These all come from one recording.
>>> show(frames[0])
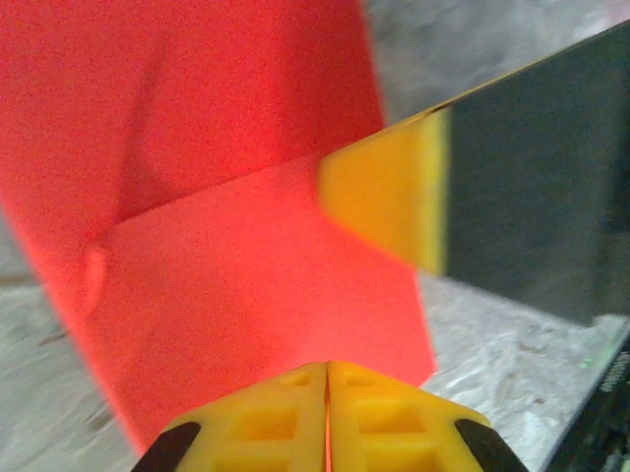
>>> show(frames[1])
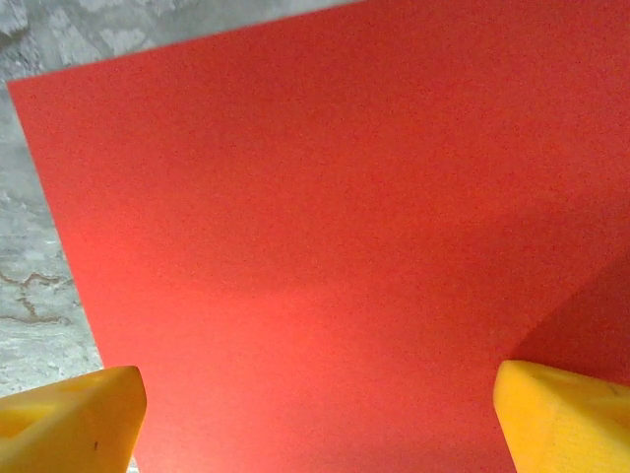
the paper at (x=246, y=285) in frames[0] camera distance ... 10.0 cm.
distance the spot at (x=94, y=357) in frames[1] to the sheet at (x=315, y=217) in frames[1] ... 10.3 cm.
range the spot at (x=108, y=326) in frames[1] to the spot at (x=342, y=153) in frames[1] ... 10.0 cm.
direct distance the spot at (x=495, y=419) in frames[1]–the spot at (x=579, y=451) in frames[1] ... 3.6 cm.
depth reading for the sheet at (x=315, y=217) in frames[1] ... 9.4 cm.
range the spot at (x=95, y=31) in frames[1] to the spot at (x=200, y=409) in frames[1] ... 11.7 cm.
